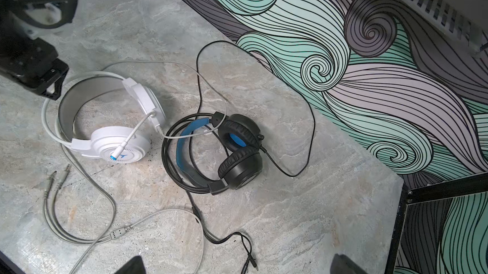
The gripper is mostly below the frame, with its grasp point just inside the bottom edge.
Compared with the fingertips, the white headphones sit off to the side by 8 inches to the left.
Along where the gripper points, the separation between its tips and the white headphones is 10 inches.
